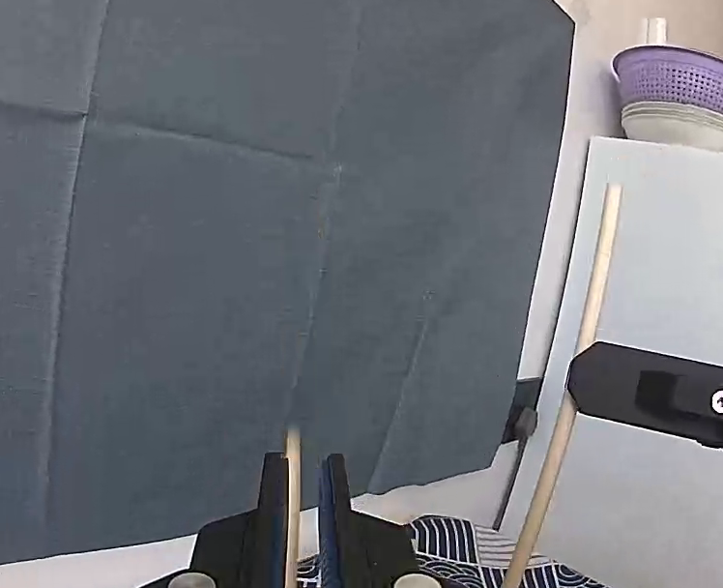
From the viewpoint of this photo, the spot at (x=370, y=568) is 3.3 inches away.
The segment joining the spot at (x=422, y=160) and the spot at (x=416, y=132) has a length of 1.1 inches.
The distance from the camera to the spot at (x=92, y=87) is 12.4 inches.
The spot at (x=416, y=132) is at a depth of 20.7 inches.
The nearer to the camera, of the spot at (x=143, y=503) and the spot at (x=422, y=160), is the spot at (x=143, y=503).
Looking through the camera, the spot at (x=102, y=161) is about 13.0 inches away.
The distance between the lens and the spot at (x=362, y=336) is 20.9 inches.
